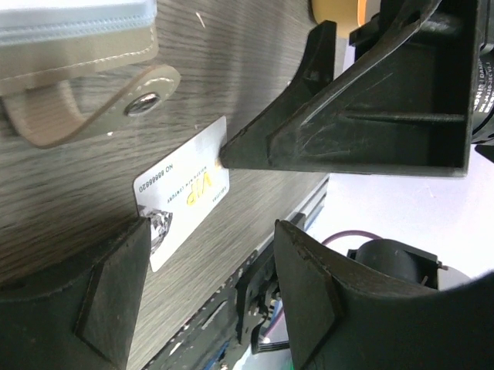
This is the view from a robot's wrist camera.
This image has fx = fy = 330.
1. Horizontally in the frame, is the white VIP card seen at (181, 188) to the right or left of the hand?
left
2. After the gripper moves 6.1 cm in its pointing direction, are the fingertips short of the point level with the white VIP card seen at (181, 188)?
no
